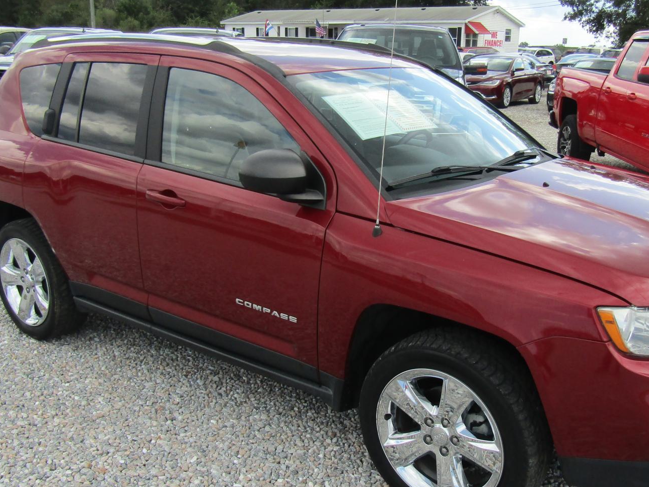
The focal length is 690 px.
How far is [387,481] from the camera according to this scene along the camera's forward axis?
2.70 metres

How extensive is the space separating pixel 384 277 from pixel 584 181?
1.13 m

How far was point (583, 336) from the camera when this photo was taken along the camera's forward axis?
6.88 ft

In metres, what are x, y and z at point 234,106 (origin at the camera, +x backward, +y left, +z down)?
(-3.05, 0.39, -0.60)

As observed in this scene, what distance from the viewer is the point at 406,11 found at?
59758 mm

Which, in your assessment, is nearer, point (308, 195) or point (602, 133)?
point (308, 195)

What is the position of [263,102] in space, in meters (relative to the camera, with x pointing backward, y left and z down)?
(-2.94, 0.26, -0.60)

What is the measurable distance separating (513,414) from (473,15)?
58.4 m

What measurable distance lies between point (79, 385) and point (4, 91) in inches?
72.4

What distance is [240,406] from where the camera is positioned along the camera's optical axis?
3.44 metres

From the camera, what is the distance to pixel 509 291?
7.28 feet

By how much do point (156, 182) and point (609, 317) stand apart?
209 cm

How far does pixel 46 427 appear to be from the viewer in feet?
10.8

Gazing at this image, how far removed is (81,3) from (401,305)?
214 ft

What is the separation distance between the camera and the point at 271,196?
283cm

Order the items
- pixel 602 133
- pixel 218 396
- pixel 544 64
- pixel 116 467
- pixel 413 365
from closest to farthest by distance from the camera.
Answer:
pixel 413 365 < pixel 116 467 < pixel 218 396 < pixel 602 133 < pixel 544 64

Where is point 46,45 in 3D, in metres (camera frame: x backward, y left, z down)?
(-4.15, 1.64, -1.16)

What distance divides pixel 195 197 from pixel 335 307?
0.87 meters

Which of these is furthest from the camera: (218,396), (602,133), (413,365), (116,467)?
(602,133)

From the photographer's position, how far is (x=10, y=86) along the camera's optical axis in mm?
4182

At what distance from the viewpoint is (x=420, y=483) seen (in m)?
2.62

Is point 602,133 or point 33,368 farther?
point 602,133

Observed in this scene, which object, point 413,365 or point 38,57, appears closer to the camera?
point 413,365
